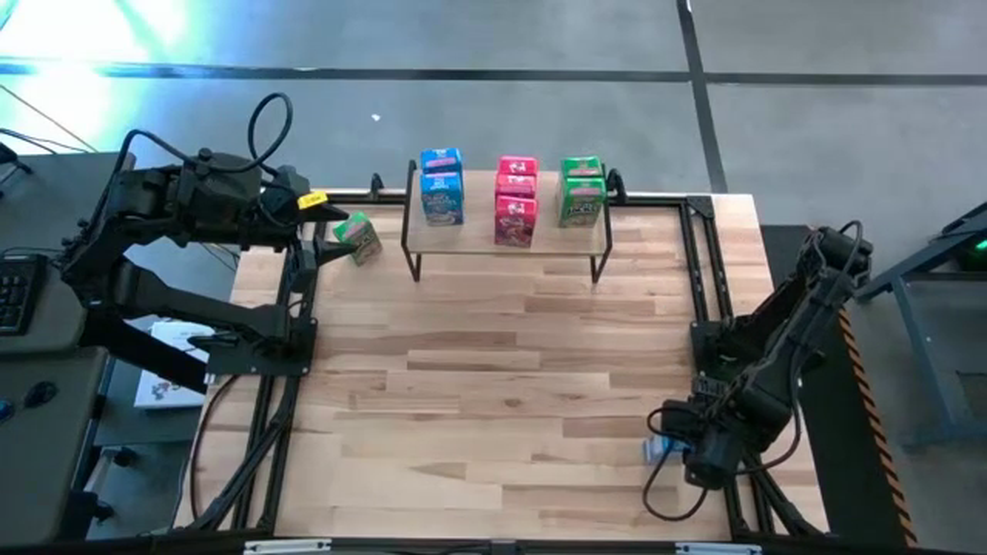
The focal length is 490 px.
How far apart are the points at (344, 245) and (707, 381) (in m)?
0.630
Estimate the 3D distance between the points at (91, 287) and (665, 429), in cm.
85.1
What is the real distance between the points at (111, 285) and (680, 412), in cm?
87.3
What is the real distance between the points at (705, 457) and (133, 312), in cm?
84.4
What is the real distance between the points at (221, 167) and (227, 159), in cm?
1.3
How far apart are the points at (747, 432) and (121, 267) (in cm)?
91.6
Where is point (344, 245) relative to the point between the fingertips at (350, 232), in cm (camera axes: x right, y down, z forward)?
0.1, 2.2, -3.4
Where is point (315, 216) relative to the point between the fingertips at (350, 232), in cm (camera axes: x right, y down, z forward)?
-4.8, -2.1, -0.8
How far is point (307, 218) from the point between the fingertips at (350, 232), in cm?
6.3
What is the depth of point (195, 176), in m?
0.508
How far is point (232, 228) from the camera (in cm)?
58.7
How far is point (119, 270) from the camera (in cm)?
71.0
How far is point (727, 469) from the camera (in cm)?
64.9
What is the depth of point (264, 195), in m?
0.612
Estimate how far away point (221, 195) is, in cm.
51.1
